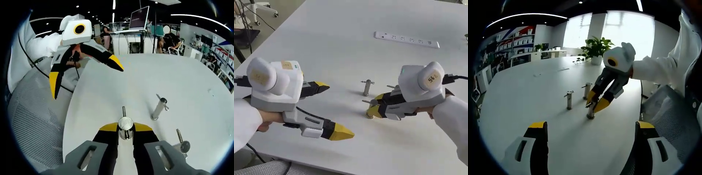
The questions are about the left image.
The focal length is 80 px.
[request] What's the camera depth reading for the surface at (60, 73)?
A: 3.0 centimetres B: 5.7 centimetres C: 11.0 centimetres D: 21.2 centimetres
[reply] C
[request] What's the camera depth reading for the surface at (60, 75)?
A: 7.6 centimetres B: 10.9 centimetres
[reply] B
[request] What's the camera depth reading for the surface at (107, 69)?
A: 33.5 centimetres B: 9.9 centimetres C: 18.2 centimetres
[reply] A
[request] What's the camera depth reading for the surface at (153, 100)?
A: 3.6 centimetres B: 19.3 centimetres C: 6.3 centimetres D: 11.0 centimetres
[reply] B
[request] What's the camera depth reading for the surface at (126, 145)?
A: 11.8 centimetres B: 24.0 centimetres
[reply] A
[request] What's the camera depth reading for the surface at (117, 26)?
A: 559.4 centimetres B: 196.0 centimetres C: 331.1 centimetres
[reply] C
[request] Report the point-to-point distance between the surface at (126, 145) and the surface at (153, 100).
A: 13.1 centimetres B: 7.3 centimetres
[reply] A
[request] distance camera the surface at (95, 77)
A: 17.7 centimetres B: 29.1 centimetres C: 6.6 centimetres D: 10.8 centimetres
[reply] B
